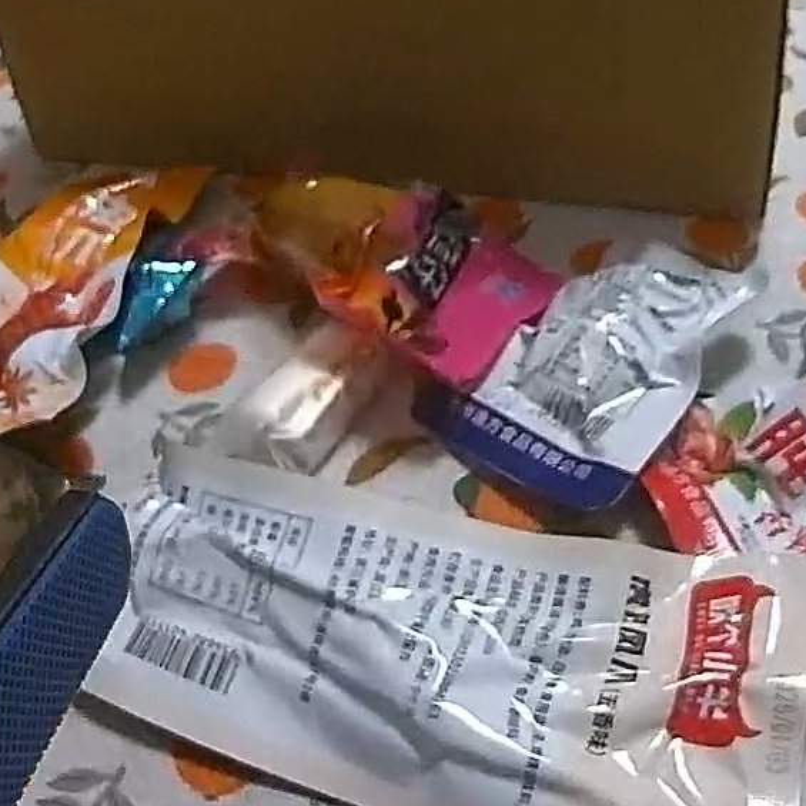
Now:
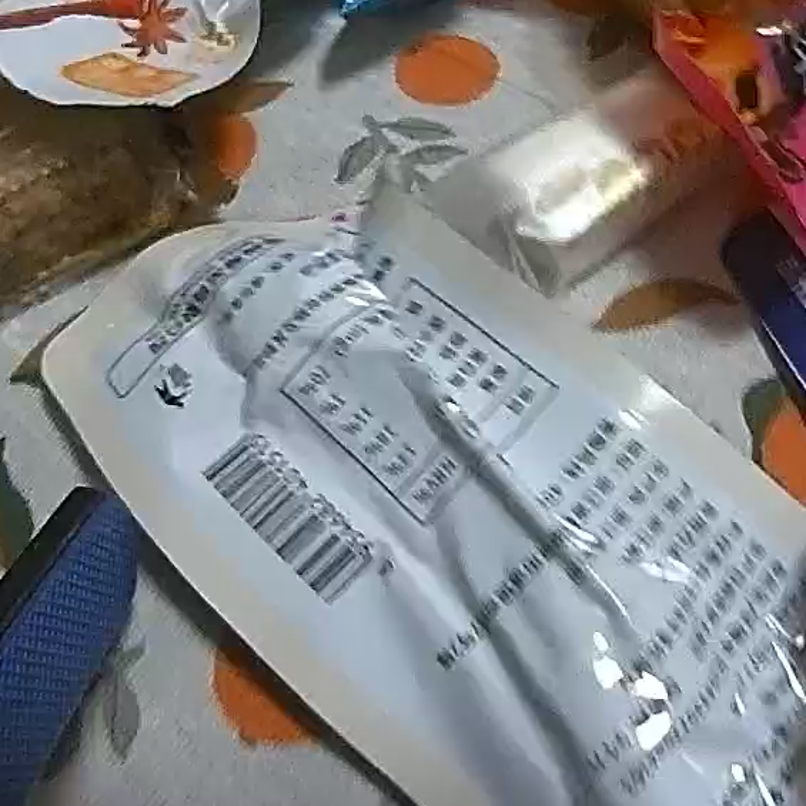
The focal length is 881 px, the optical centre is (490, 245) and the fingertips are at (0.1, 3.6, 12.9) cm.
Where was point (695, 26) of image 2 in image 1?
[342, 281]
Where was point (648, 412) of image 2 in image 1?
[386, 515]
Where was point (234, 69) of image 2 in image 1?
[75, 397]
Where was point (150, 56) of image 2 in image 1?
[20, 408]
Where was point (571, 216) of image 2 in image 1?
[302, 419]
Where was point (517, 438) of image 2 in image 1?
[301, 557]
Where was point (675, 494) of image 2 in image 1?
[409, 551]
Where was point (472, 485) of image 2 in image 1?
[277, 589]
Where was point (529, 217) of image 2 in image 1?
[275, 428]
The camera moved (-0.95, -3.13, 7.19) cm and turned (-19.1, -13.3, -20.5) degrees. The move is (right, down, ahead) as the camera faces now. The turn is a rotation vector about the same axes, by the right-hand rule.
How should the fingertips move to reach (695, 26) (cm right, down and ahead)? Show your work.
In image 1: (342, 281)
Lens distortion: too large to triangulate
Depth by eye ≈ 14.2 cm
Right of the camera ≈ 3.4 cm
Down from the camera ≈ -3.7 cm
Offset = (right, down, depth) − fingertips = (3.4, -3.7, 14.2) − (0.1, 3.6, 12.9) = (3.3, -7.3, 1.3) cm
Would closing now pinch that exact spot? no
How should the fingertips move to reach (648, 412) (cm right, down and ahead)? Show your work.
In image 1: (386, 515)
Lens distortion: small
Corrected for the turn = (386, 515) rotated by (19.1, 13.3, 20.5) degrees = (556, 202)
Disparity in y = 202 − 412 = -210 px
Pixels from centre = 202 − 245 = -43 px
Depth = (focal length × move down − pixels from centre × move ahead) / disparity = (881 × (-3.13) − (-43) × 7.19) / (-210) = (-2757.53 − (-309.17)) / (-210) = -2448.36 / (-210) = 11.7 cm
Right of the camera = (x − centre x) × depth / focal length = (648 − 490) × 11.7 / 881 = 2.1 cm
Down from the camera = (y − centre y) × depth / focal length = (412 − 245) × 11.7 / 881 = 2.2 cm
Offset = (right, down, depth) − fingertips = (2.1, 2.2, 11.7) − (0.1, 3.6, 12.9) = (2.0, -1.4, -1.2) cm
Would closing now pinch that exact spot? maybe
